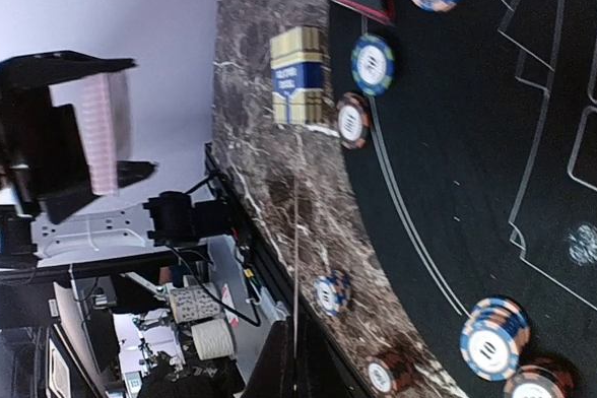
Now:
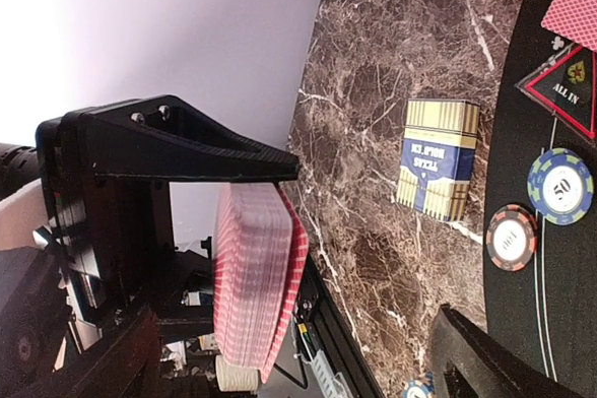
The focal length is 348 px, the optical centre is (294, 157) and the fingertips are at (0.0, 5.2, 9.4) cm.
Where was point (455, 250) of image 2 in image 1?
[324, 150]
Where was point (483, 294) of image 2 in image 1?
[349, 180]
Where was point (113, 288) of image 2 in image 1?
[38, 181]
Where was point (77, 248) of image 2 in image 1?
[11, 151]
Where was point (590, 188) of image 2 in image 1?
[389, 56]
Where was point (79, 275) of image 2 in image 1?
[13, 172]
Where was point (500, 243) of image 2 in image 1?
[344, 127]
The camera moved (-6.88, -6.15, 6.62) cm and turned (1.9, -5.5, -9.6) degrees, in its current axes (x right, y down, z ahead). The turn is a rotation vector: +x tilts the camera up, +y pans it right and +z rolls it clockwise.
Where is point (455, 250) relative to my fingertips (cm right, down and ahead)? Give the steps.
In image 1: (324, 150)
Lens distortion: too large to triangulate
Estimated depth ≈ 24.5 cm
Right of the camera ≈ 12.6 cm
Down from the camera ≈ 7.3 cm
Offset = (right, down, depth) − fingertips = (12.6, 7.3, 24.5) − (0.0, 5.2, 9.4) = (12.6, 2.1, 15.1) cm
Would the fingertips close on that exact spot? no
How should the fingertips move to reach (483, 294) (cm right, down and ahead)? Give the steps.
In image 1: (349, 180)
Lens distortion: too large to triangulate
Estimated depth ≈ 21.2 cm
Right of the camera ≈ 13.7 cm
Down from the camera ≈ 9.9 cm
Offset = (right, down, depth) − fingertips = (13.7, 9.9, 21.2) − (0.0, 5.2, 9.4) = (13.7, 4.7, 11.8) cm
Would the fingertips close on that exact spot? no
